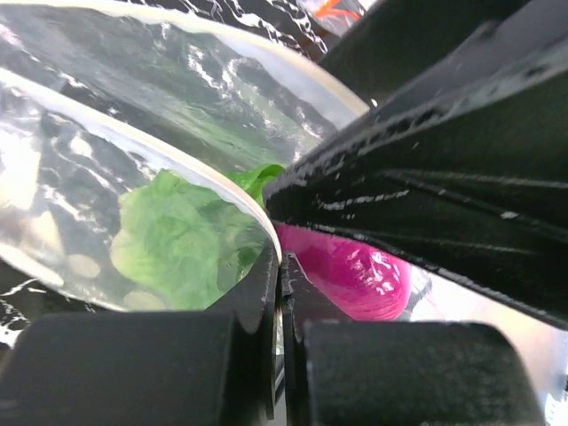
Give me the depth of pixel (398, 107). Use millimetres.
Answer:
Roughly 64 millimetres.
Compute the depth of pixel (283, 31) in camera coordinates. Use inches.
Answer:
Roughly 16.9 inches.
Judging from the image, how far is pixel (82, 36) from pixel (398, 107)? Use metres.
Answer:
Around 0.364 metres, point to point.
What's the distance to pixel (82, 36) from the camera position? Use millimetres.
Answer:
It's about 321 millimetres away.
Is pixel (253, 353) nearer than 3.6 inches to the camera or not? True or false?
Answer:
true
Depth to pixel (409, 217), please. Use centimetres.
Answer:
Looks like 8.0 centimetres.
